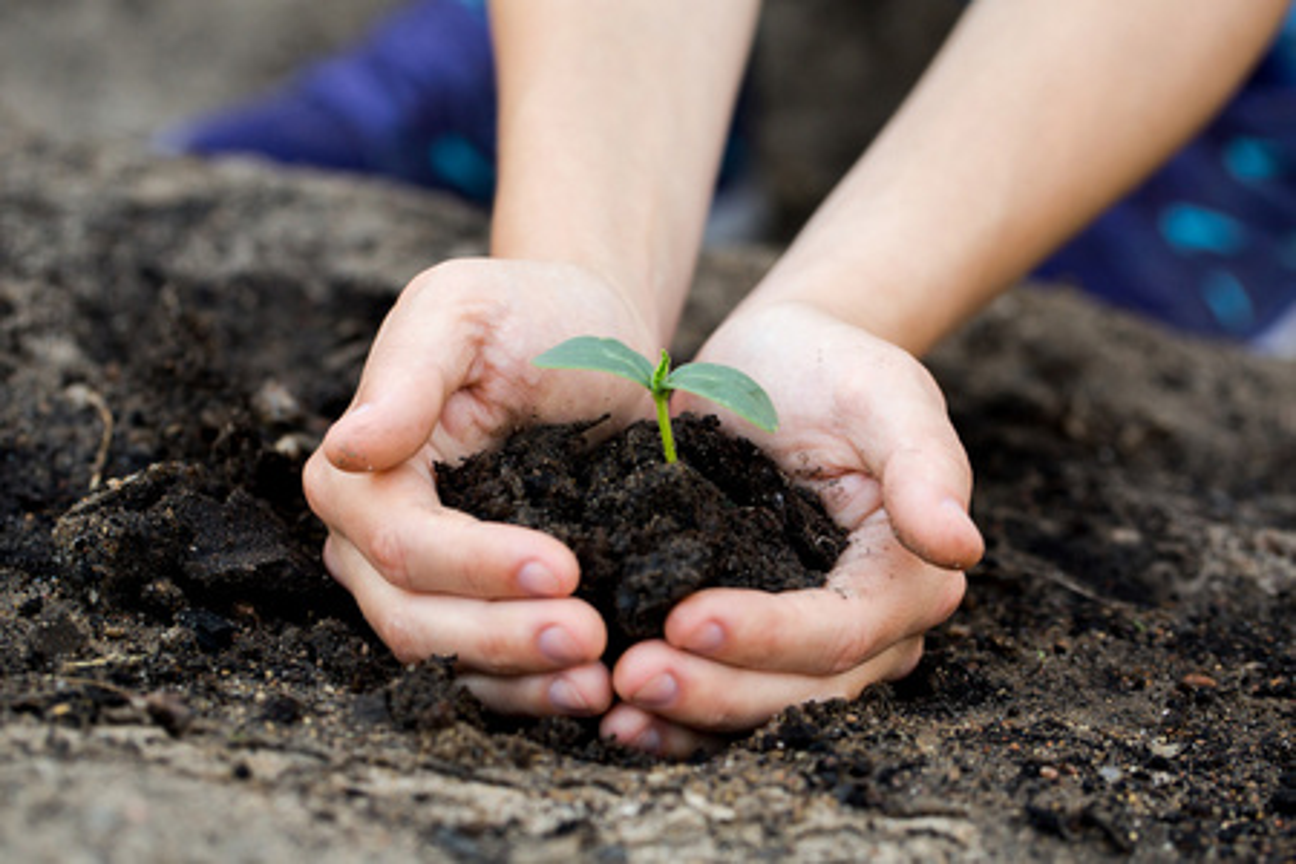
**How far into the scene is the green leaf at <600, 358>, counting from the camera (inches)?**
The depth is 15.7 in.

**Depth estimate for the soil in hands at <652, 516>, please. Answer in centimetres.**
The soil in hands at <652, 516> sits about 40.9 cm away.

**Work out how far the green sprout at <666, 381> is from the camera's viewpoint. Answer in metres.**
0.406 m or so.

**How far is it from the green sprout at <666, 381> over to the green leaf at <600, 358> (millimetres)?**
Just about 17 mm.

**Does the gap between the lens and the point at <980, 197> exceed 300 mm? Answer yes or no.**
yes

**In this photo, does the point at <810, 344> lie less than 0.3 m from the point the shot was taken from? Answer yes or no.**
no

